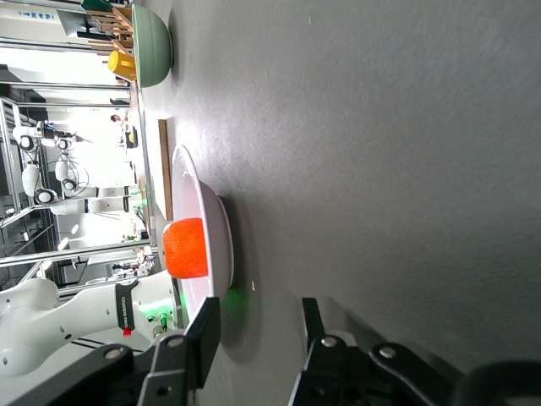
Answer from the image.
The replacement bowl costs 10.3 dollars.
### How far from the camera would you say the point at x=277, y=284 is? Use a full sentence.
The distance from the camera to the point at x=277, y=284 is 0.222 m.

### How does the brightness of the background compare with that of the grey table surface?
Parts of the background are very bright and washed out, while the grey surface is darker.

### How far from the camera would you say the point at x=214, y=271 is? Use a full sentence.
The point at x=214, y=271 sits 0.259 m from the camera.

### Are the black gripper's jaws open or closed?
Open

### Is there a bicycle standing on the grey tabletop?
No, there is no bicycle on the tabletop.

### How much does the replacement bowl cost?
10.3 dollars

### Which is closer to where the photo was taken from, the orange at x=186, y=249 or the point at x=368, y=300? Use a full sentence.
Between the orange at x=186, y=249 and the point at x=368, y=300, the one more in the foreground is the point at x=368, y=300.

